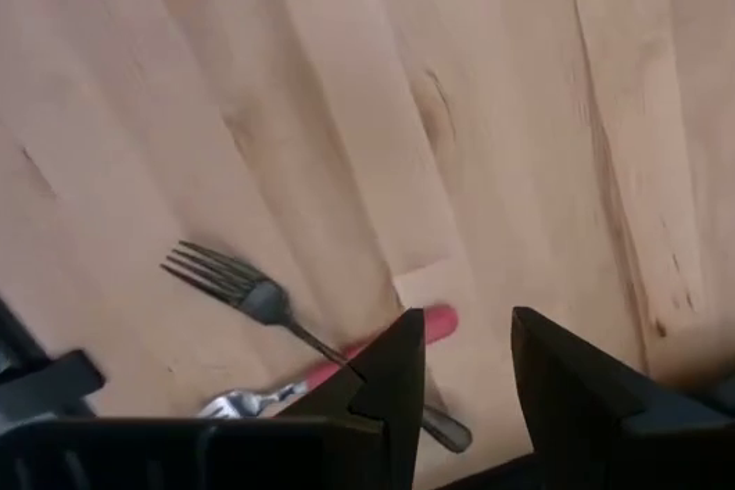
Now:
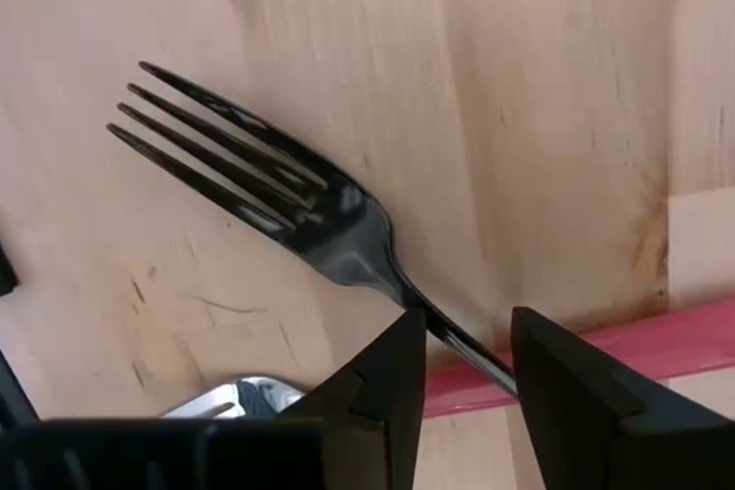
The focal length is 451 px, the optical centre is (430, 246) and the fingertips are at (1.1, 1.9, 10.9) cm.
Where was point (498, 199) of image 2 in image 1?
[322, 288]
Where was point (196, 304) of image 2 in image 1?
[200, 369]
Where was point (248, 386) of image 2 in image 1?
[230, 397]
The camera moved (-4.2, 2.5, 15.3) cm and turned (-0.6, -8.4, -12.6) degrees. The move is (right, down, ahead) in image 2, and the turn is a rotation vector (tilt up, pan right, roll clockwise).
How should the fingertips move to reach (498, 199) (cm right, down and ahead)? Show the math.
Match in image 1: (322, 288)
Lens distortion: small
Corrected for the turn = (322, 288) rotated by (0.6, 8.4, 12.6) degrees = (384, 265)
Parallax in x = 384 - 498 = -114 px
Pixels from centre = 384 - 430 = -46 px
Depth = (focal length · move right - pixels from centre · move ahead) / parallax = (451 · (-4.2) - (-46) · 15.3) / (-114) = (-1894.2 - (-703.8)) / (-114) = -1190.4 / (-114) = 10.4 cm
Right of the camera = (x - centre x) · depth / focal length = (498 - 430) · 10.4 / 451 = 1.6 cm
Down from the camera = (y - centre y) · depth / focal length = (199 - 246) · 10.4 / 451 = -1.1 cm
Offset = (right, down, depth) - fingertips = (1.6, -1.1, 10.4) - (1.1, 1.9, 10.9) = (0.5, -3.0, -0.5) cm
Would closing now pinch that exact spot? no
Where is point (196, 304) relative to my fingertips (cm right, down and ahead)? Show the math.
Match in image 1: (200, 369)
Lens distortion: small
Corrected for the turn = (200, 369) rotated by (0.6, 8.4, 12.6) degrees = (259, 314)
Parallax in x = 259 - 196 = 63 px
Pixels from centre = 259 - 430 = -171 px
Depth = (focal length · move right - pixels from centre · move ahead) / parallax = (451 · (-4.2) - (-171) · 15.3) / 63 = (-1894.2 - (-2616.3)) / 63 = 722.1 / 63 = 11.5 cm
Right of the camera = (x - centre x) · depth / focal length = (196 - 430) · 11.5 / 451 = -6.0 cm
Down from the camera = (y - centre y) · depth / focal length = (304 - 246) · 11.5 / 451 = 1.5 cm
Offset = (right, down, depth) - fingertips = (-6.0, 1.5, 11.5) - (1.1, 1.9, 10.9) = (-7.1, -0.4, 0.6) cm
Would closing now pinch that exact spot? no
